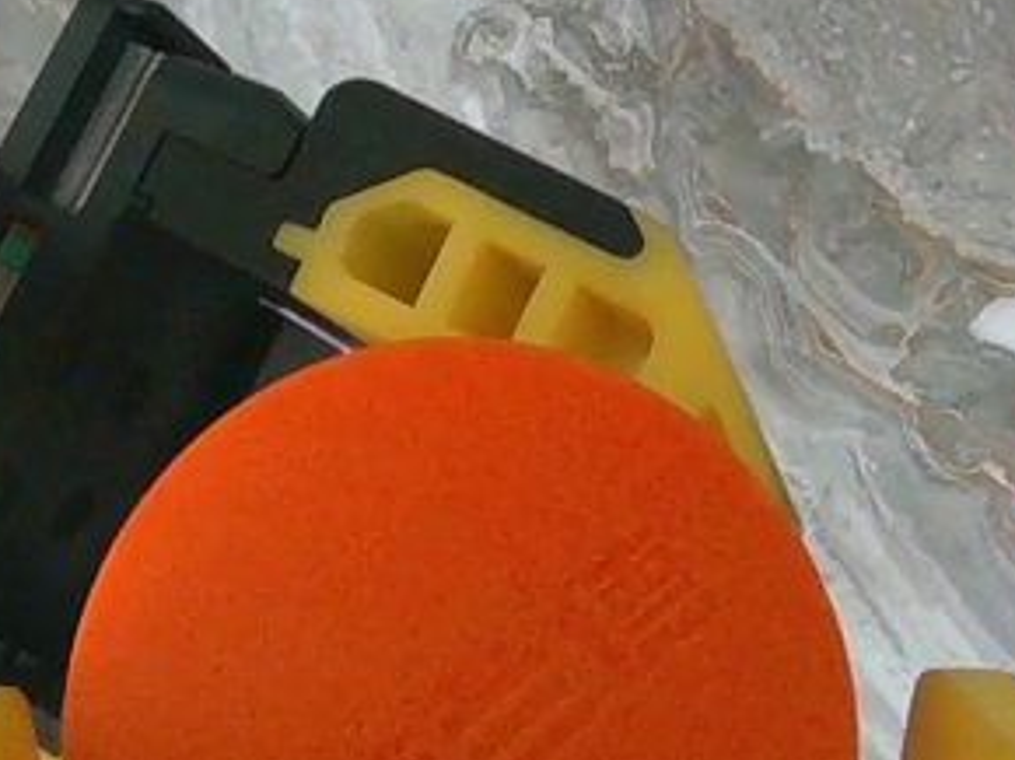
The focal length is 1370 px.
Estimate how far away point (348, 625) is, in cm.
8.2
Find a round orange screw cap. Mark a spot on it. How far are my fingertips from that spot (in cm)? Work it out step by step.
Where the fingertips would meet: at (471, 743), depth ≈ 9.3 cm
Round orange screw cap: at (463, 712), depth ≈ 8.1 cm
Forward = object depth - fingertip depth = 8.1 - 9.3 = -1.2 cm
Right of the fingertips ≈ -0.1 cm
Down from the fingertips ≈ -0.6 cm
Distance = √(forward² + right² + down²) = √((-1.2)² + (-0.1)² + (-0.6)²) = 1.3 cm
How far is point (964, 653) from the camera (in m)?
0.338
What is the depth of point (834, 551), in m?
0.364
